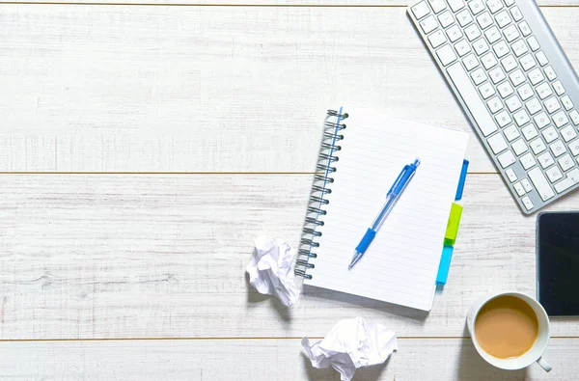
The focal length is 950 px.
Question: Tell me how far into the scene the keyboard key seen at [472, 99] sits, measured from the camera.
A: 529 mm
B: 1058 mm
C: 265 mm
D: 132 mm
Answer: B

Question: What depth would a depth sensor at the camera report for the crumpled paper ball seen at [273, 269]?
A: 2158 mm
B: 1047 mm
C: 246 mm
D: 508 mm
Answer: B

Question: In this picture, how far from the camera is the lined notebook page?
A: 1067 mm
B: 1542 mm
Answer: A

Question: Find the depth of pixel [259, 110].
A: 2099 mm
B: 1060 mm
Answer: B

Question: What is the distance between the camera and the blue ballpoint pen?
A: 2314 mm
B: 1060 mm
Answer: B

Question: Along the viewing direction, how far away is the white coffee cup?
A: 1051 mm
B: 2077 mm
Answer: A

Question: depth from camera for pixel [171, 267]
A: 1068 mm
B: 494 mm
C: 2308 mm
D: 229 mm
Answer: A

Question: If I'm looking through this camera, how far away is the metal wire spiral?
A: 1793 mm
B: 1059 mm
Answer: B

